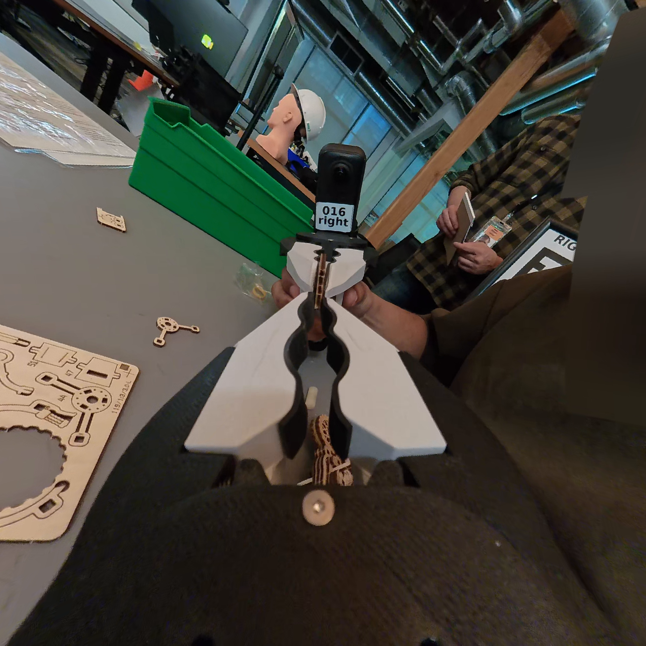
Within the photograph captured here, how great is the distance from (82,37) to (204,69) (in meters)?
0.950

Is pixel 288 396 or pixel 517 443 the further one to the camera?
pixel 517 443

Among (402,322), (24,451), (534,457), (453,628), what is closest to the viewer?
(453,628)

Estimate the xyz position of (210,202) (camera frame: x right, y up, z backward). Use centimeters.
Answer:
(-15.2, 16.4, -36.8)

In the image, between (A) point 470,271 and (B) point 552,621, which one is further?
(A) point 470,271

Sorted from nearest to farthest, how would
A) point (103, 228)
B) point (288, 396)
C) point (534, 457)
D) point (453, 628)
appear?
1. point (453, 628)
2. point (288, 396)
3. point (534, 457)
4. point (103, 228)

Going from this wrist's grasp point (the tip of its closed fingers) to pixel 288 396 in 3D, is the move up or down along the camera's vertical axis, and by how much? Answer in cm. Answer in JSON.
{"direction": "down", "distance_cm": 3.5}

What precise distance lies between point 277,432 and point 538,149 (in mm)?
1123

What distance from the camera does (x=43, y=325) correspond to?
154 millimetres

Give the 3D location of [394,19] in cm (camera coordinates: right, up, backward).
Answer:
(86.1, 364.3, -324.8)

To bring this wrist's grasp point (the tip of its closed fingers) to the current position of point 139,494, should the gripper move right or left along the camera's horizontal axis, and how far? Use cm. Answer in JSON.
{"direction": "left", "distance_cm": 3.8}

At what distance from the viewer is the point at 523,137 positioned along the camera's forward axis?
872 millimetres

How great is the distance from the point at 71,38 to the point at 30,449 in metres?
6.525

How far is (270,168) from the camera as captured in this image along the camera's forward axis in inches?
60.82

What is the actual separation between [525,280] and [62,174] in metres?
0.530

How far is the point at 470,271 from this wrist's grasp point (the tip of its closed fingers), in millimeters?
824

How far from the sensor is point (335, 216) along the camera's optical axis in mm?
286

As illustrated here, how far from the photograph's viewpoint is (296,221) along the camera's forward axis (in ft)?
1.305

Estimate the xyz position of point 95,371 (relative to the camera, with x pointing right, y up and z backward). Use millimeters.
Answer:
(-128, -27, -152)

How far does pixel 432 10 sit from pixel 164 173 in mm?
4500

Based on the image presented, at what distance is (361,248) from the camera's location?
0.849 ft

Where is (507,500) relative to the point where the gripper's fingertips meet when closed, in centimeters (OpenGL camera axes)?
(3.7, -5.0, 9.8)

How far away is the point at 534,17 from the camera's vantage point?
6.569 ft

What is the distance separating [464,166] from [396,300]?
444.0 cm

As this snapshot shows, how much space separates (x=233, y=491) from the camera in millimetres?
52

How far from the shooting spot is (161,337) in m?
0.199
